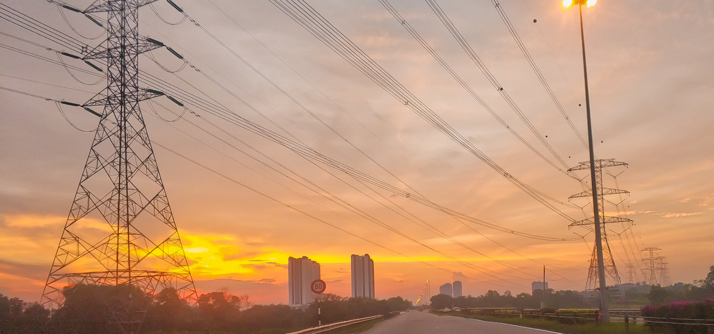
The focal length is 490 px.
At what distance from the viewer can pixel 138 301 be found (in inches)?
1312

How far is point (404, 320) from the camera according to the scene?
70.9 metres

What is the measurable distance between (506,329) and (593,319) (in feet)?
21.1

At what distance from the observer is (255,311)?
54250mm

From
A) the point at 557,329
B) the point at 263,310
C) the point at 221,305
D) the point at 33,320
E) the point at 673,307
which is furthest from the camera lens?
the point at 263,310

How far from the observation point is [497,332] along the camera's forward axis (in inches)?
1291

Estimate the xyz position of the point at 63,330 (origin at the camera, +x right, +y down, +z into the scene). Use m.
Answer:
(-15.58, 8.69, 25.91)

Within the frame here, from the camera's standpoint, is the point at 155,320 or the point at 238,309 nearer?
the point at 155,320

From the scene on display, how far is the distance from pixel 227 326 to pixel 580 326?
29685mm

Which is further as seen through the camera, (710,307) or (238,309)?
(238,309)

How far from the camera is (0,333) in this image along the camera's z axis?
2314 centimetres

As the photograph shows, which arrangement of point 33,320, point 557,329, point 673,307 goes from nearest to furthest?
1. point 33,320
2. point 673,307
3. point 557,329

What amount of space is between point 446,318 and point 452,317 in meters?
3.73

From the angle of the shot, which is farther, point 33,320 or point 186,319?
point 186,319

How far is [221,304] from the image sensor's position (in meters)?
46.3

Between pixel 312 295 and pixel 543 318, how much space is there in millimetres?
29832

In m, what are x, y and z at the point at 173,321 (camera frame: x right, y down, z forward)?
(-13.48, 11.35, 35.81)

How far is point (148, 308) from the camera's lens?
33594mm

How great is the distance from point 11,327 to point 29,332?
3.11ft

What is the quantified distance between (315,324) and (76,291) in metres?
37.7

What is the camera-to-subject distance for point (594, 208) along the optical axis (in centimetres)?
3553

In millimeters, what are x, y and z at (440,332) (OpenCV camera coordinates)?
(6055, 11929, 35219)

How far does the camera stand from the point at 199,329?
37875mm
